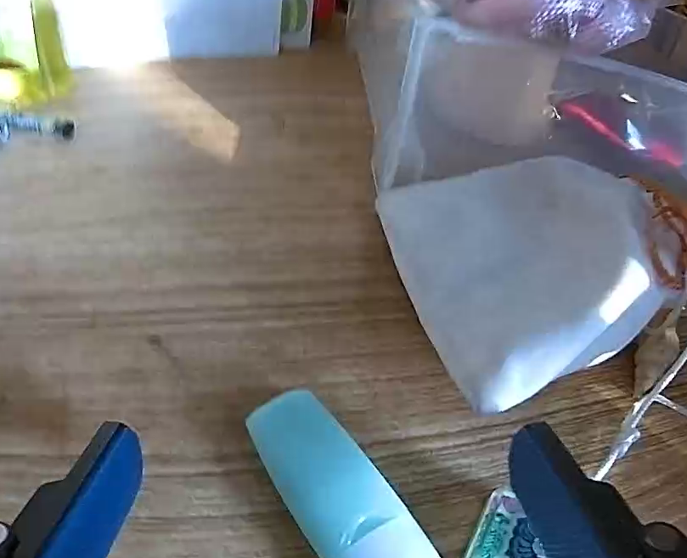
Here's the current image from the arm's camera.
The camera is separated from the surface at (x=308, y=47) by 302 millimetres.
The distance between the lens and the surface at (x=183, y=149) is 222 millimetres.
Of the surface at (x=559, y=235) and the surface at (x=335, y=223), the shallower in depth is the surface at (x=559, y=235).
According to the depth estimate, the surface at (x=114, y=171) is 207 millimetres from the camera.
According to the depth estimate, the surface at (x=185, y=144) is 225 millimetres from the camera.
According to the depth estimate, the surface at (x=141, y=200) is 198 millimetres from the camera.
